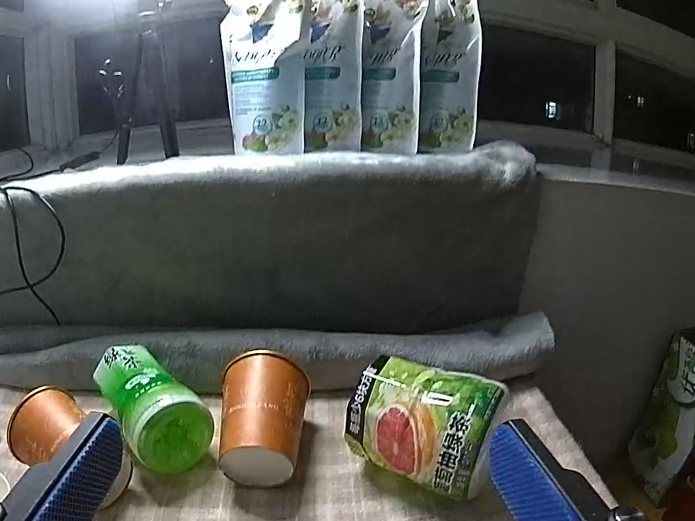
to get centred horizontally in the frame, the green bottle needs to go right.
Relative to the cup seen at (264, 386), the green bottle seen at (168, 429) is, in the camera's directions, 6.7 centimeters to the left, 2.9 centimeters down and 1.6 centimeters back.
